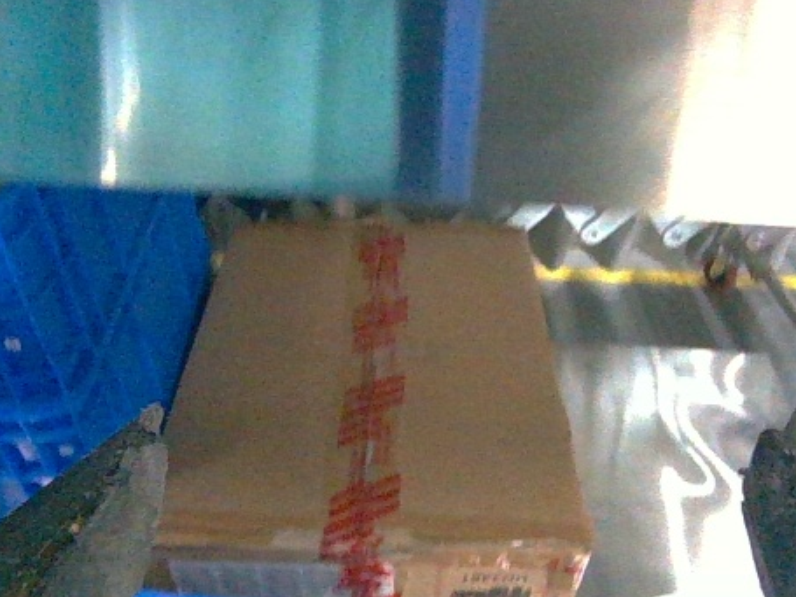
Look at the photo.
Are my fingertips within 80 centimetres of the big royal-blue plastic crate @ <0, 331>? Yes.
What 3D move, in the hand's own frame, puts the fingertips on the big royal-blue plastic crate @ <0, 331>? 26.1 centimetres left / 17.8 centimetres down / 28.4 centimetres forward.
